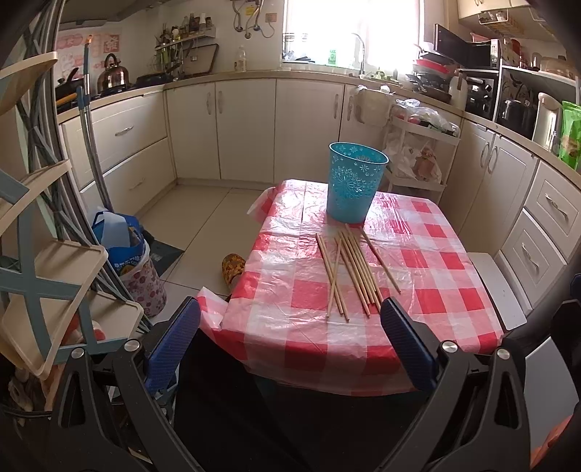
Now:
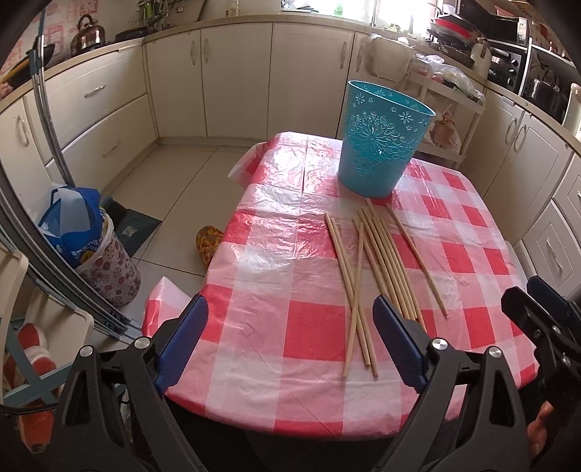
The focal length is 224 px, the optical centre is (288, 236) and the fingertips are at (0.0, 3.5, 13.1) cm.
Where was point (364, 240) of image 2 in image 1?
[341, 249]
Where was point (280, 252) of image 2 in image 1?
[288, 254]
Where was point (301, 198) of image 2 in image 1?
[301, 225]
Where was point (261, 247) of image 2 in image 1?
[276, 252]
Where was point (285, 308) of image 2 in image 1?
[291, 282]
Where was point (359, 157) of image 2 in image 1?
[338, 197]
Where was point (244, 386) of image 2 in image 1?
[268, 322]
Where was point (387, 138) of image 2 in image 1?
[354, 182]
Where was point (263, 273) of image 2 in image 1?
[278, 265]
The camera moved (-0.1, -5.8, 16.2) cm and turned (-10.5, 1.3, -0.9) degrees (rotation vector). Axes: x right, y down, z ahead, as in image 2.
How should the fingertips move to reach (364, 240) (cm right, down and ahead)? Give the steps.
In image 1: (341, 249)
Lens distortion: small
With the camera's turn undone = (341, 249) rotated by (10.5, -1.3, 0.9) degrees = (336, 209)
Disparity in y = 209 - 240 = -31 px
Pixels from centre = 209 - 236 = -27 px
Depth = (focal length * move down - pixels from centre * move ahead) / disparity = (224 * (-5.8) - (-27) * 16.2) / (-31) = (-1299.2 - (-437.4)) / (-31) = -861.8 / (-31) = 27.8 cm
Right of the camera ≈ 9.7 cm
Down from the camera ≈ 0.5 cm
Offset = (right, down, depth) - fingertips = (9.7, 0.5, 27.8) - (0.0, 3.5, 13.1) = (9.7, -3.0, 14.7) cm
Between the fingers? no
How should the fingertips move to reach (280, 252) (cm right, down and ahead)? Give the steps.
In image 1: (288, 254)
Lens distortion: small
With the camera's turn undone = (288, 254) rotated by (10.5, -1.3, 0.9) degrees = (283, 213)
Disparity in y = 213 - 252 = -39 px
Pixels from centre = 213 - 236 = -23 px
Depth = (focal length * move down - pixels from centre * move ahead) / disparity = (224 * (-5.8) - (-23) * 16.2) / (-39) = (-1299.2 - (-372.6)) / (-39) = -926.6 / (-39) = 23.8 cm
Right of the camera = (x - centre x) * depth / focal length = (280 - 288) * 23.8 / 224 = -0.8 cm
Down from the camera = (y - centre y) * depth / focal length = (252 - 236) * 23.8 / 224 = 1.7 cm
Offset = (right, down, depth) - fingertips = (-0.8, 1.7, 23.8) - (0.0, 3.5, 13.1) = (-0.8, -1.8, 10.7) cm
Between the fingers? no
